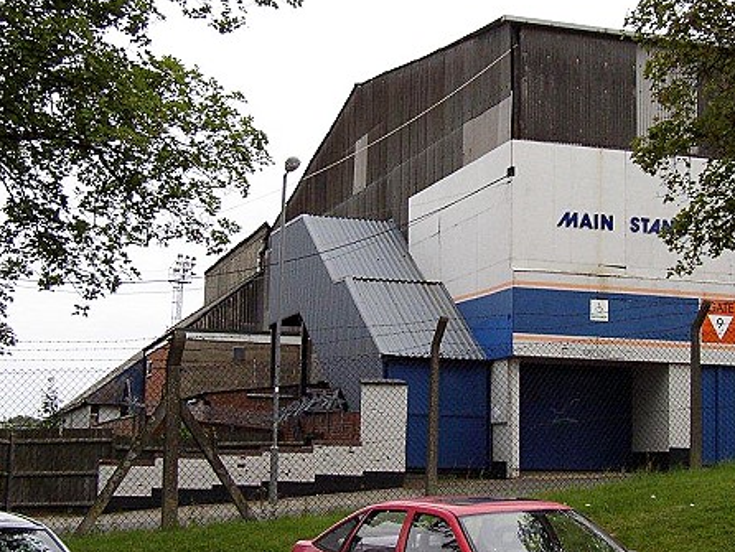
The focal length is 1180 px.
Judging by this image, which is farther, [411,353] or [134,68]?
[411,353]

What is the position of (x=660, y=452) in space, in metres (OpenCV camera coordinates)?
(7.52, 4.54, 30.11)

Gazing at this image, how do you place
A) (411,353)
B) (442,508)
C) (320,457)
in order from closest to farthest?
(442,508)
(320,457)
(411,353)

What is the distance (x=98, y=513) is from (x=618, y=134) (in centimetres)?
2081

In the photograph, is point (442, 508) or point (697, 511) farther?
point (697, 511)

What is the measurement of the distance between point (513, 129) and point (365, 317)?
20.2 ft

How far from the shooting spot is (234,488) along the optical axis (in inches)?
560

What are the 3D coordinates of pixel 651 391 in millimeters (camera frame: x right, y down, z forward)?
(7500, 3044, 30883)

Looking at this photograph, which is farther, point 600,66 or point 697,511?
point 600,66

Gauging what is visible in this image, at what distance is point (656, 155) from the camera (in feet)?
54.9

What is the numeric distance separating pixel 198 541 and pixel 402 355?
1649 cm

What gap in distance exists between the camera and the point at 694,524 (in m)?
11.8

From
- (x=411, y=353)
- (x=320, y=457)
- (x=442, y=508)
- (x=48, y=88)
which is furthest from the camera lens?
(x=411, y=353)

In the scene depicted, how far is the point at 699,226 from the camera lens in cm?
1682

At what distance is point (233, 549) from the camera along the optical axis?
12.6 m

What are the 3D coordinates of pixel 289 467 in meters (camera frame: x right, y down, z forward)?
(-1.56, 3.82, 23.61)

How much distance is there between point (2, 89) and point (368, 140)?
29.0 metres

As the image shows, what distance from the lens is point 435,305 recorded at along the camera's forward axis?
32.2 meters

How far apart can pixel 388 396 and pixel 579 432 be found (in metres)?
9.29

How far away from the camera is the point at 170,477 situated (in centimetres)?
1395

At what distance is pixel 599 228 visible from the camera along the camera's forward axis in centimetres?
3005

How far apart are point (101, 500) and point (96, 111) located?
15.6 ft

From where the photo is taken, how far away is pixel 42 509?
17.9 m
